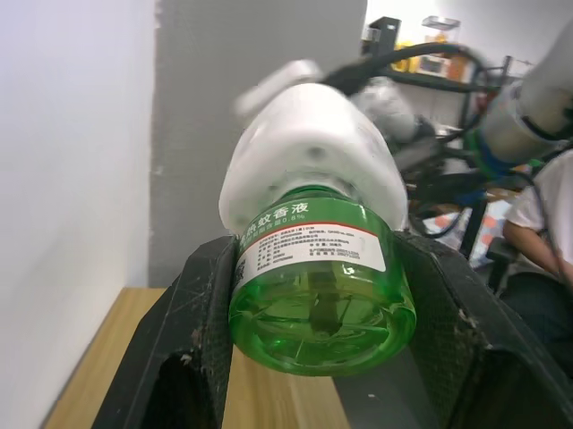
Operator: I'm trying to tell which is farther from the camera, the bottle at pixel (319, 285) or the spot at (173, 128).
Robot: the spot at (173, 128)
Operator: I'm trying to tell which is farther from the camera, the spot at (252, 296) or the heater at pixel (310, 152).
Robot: the heater at pixel (310, 152)
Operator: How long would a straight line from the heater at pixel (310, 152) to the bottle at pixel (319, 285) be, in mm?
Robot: 44 millimeters
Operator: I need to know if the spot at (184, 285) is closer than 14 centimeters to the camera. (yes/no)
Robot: yes
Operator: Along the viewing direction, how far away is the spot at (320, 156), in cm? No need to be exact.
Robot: 10 centimeters
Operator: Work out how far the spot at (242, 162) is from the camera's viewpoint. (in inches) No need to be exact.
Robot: 4 inches
